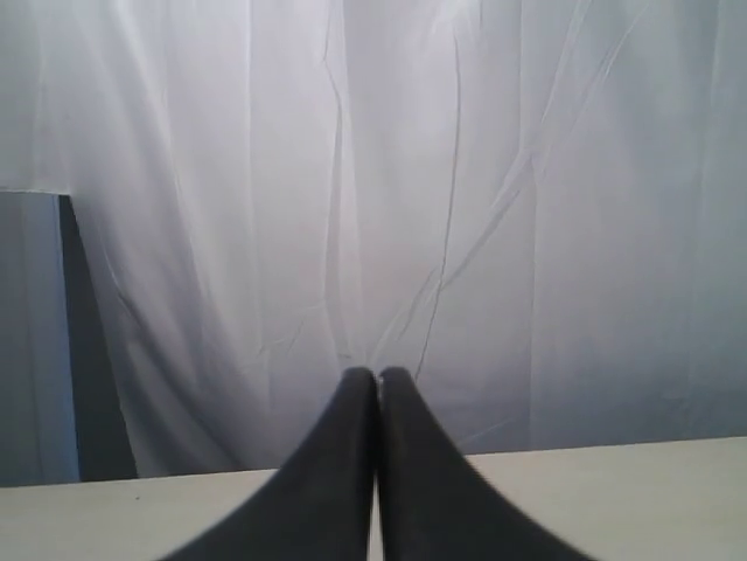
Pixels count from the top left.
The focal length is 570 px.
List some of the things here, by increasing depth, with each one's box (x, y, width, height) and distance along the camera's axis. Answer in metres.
1. white plastic curtain: [0, 0, 747, 476], 0.821 m
2. gray panel: [0, 194, 78, 291], 0.930 m

